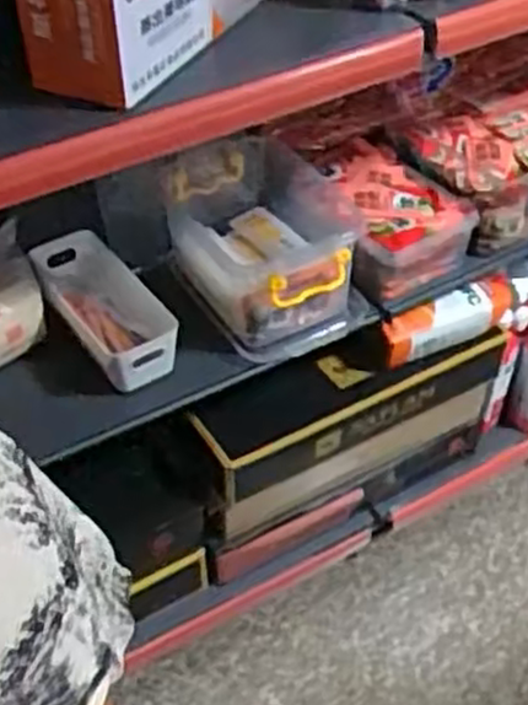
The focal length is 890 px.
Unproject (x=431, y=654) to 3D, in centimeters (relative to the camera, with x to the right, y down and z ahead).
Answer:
(27.2, 49.1, 143.8)

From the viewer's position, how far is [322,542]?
1401mm

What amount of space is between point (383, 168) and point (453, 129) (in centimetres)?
12.8

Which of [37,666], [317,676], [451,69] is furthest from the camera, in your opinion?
[317,676]

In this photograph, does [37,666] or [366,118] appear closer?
[37,666]

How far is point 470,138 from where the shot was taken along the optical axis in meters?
1.316

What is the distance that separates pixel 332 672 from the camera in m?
1.410

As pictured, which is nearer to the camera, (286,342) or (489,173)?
(286,342)

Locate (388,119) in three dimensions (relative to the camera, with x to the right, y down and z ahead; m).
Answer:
(0.170, -0.319, 1.261)

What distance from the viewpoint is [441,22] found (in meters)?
0.938

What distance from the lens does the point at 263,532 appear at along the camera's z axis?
4.275ft

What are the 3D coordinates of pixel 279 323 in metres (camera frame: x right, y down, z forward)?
(0.019, -0.036, 1.134)

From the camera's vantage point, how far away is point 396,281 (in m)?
1.199

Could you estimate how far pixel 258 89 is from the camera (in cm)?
83.5

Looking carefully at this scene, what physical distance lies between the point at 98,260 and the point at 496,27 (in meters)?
0.559

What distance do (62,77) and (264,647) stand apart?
98.3 centimetres

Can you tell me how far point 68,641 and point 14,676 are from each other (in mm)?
25

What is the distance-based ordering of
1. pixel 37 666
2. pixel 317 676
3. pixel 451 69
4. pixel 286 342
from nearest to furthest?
pixel 37 666
pixel 286 342
pixel 451 69
pixel 317 676

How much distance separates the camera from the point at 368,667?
141.5 centimetres

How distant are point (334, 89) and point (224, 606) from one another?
0.803 m

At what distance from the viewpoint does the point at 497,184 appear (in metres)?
1.251

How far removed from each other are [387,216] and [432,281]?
0.399 ft

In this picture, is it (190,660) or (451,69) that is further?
(190,660)
